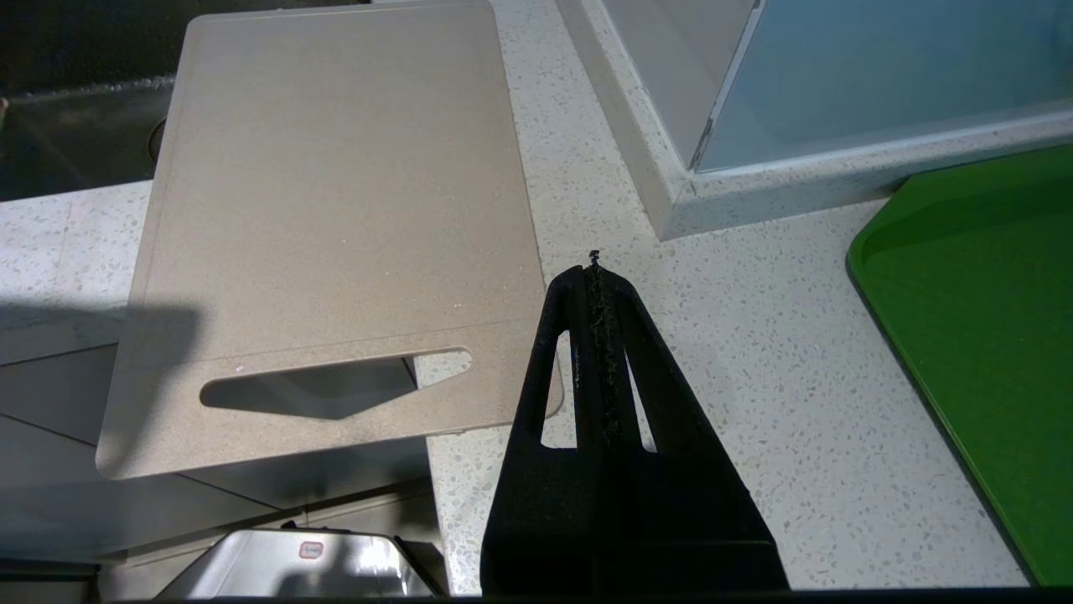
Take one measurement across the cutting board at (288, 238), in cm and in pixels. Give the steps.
True span ≈ 25.1 cm
Edges: (140, 248), (531, 223)
Span in pixels = √((531 - 140)² + (248 - 223)²) = 392 px
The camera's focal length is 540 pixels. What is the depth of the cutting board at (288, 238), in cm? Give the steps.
Depth = focal length × true span / span in pixels = 540 × 25.1 / 392 = 34.6 cm
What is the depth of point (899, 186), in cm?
36.3
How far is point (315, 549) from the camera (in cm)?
81.3
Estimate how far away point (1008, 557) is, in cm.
26.8
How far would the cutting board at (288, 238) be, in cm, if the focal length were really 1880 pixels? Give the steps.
Depth = focal length × true span / span in pixels = 1880 × 25.1 / 392 = 120.4 cm
